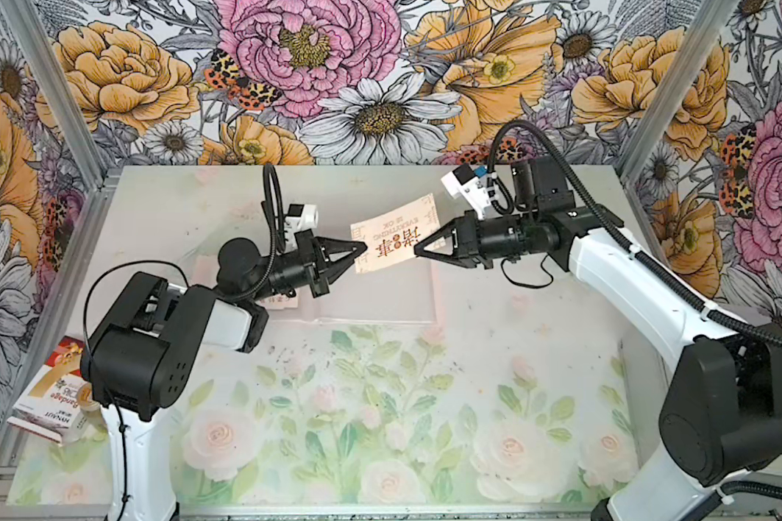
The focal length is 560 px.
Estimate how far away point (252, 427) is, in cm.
88.2
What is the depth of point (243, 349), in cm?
77.5
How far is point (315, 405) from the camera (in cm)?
90.7
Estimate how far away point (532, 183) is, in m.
0.721
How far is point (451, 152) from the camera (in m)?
1.255
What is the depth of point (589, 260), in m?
0.611
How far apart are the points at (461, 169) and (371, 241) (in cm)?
17.5
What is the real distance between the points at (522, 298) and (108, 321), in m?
0.738
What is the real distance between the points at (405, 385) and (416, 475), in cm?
14.0
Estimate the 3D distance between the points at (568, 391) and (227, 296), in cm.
57.9
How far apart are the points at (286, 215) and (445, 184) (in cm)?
25.8
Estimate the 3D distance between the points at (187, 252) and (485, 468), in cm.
66.0
